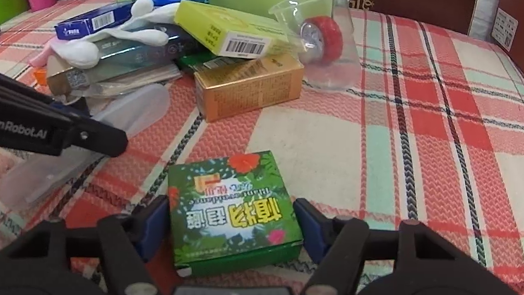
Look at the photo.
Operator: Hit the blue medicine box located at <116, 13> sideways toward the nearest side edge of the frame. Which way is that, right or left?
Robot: left
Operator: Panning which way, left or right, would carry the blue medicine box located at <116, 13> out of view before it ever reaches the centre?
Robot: right
